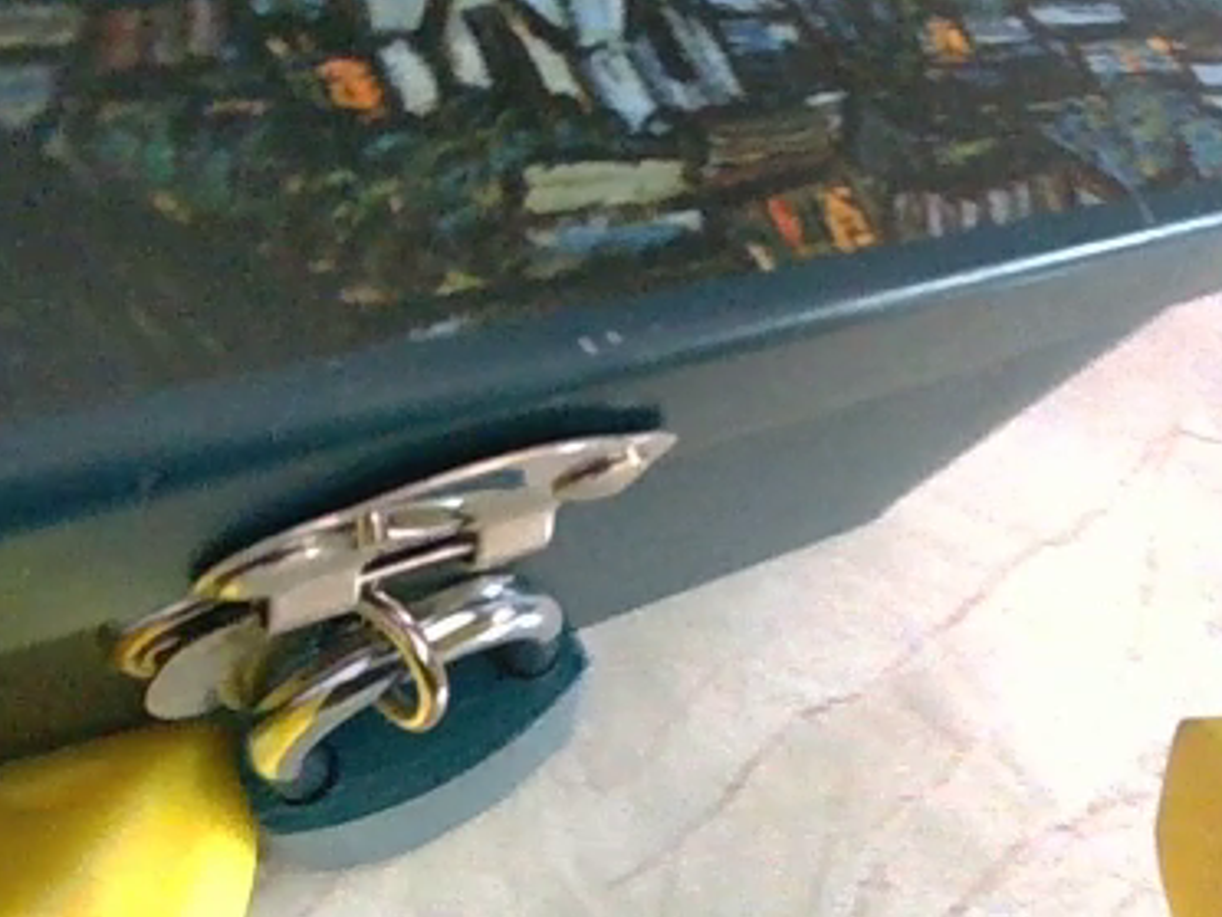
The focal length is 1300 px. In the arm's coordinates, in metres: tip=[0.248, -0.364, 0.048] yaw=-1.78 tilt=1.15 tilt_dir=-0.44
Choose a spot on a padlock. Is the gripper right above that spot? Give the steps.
Padlock: at (392, 665)
Spot straight below the gripper: (559, 878)
Error right in the picture ≈ -0.024 m
Error up in the picture ≈ 0.005 m
Picture right, in the arm's axes = (cos(yaw), sin(yaw)) = (cos(-1.78), sin(-1.78)) = (-0.208, -0.978)
Picture up, in the arm's axes = (-sin(yaw), cos(yaw)) = (0.978, -0.208)
Move = error right · picture right + error up · picture up = -0.024 · (-0.208, -0.978) + 0.005 · (0.978, -0.208) = (0.010, 0.022) m
New position = tip + move = (0.248, -0.364) + (0.010, 0.022) = (0.258, -0.342) m
Distance to move = √(0.010² + 0.022²) = 0.024 m
Lined up (within 0.02 m)? 0.024 ≥ 0.02, so no
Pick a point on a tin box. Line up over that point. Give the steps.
Tin box: at (648, 4)
Spot straight below the gripper: (559, 878)
Error right in the picture ≈ -0.023 m, ignoring height (the point only appears right of the landing spot because of the viewpoint)
Error up in the picture ≈ 0.031 m
Picture right, in the arm's axes = (cos(yaw), sin(yaw)) = (cos(-1.78), sin(-1.78)) = (-0.208, -0.978)
Picture up, in the arm's axes = (-sin(yaw), cos(yaw)) = (0.978, -0.208)
Move = error right · picture right + error up · picture up = -0.023 · (-0.208, -0.978) + 0.031 · (0.978, -0.208) = (0.035, 0.016) m
New position = tip + move = (0.248, -0.364) + (0.035, 0.016) = (0.283, -0.348) m
Distance to move = √(0.035² + 0.016²) = 0.038 m
Lined up before the move (within 0.02 m)? 0.038 ≥ 0.02, so no
